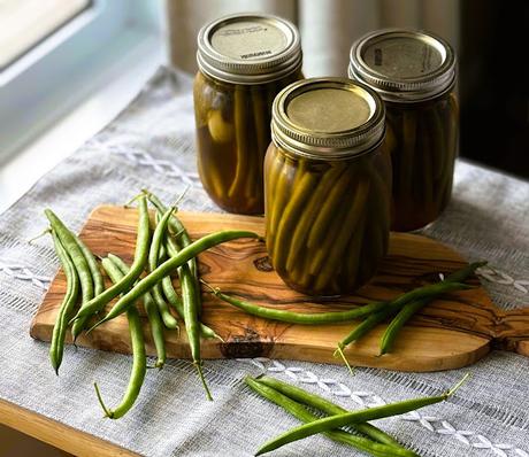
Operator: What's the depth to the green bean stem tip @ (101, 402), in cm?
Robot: about 93.3 cm
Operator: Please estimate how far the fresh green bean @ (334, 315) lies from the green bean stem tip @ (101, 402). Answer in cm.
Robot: about 16.2 cm
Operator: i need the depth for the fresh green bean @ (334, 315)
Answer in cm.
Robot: about 99.7 cm
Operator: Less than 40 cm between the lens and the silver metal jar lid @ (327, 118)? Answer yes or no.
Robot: no
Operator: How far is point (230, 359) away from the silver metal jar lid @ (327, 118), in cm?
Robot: about 16.7 cm
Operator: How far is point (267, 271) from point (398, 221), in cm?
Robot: about 9.8 cm
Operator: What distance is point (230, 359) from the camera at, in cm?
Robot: about 99.8 cm
